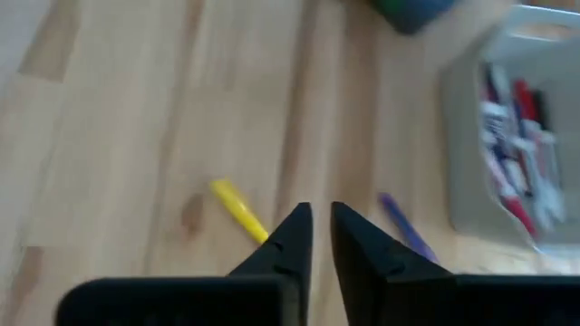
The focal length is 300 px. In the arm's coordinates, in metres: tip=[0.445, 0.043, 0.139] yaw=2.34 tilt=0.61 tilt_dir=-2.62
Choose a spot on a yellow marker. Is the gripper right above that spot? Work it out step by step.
Yellow marker: pixel (224, 189)
Where the gripper would land: (280, 223)
Gap right in the picture ≈ -0.046 m
Gap up in the picture ≈ 0.027 m
Picture right, in the arm's axes = (cos(yaw), sin(yaw)) = (cos(2.34), sin(2.34)) = (-0.696, 0.718)
Picture up, in the arm's axes = (-sin(yaw), cos(yaw)) = (-0.718, -0.696)
Move = gap right × picture right + gap up × picture up = -0.046 × (-0.696, 0.718) + 0.027 × (-0.718, -0.696) = (0.013, -0.052) m
Target = tip + move = (0.445, 0.043) + (0.013, -0.052) = (0.458, -0.009) m
Distance to move = √(0.013² + (-0.052)²) = 0.054 m
Lined up (within 0.02 m)? 0.054 ≥ 0.02, so no
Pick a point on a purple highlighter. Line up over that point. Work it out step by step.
Purple highlighter: pixel (410, 238)
Where the gripper would land: (280, 223)
Gap right in the picture ≈ 0.116 m
Gap up in the picture ≈ -0.012 m
Picture right, in the arm's axes = (cos(yaw), sin(yaw)) = (cos(2.34), sin(2.34)) = (-0.696, 0.718)
Picture up, in the arm's axes = (-sin(yaw), cos(yaw)) = (-0.718, -0.696)
Move = gap right × picture right + gap up × picture up = 0.116 × (-0.696, 0.718) + (-0.012) × (-0.718, -0.696) = (-0.072, 0.092) m
Target = tip + move = (0.445, 0.043) + (-0.072, 0.092) = (0.373, 0.135) m
Distance to move = √((-0.072)² + 0.092²) = 0.117 m
Lined up to begin with (within 0.02 m)? 0.117 ≥ 0.02, so no
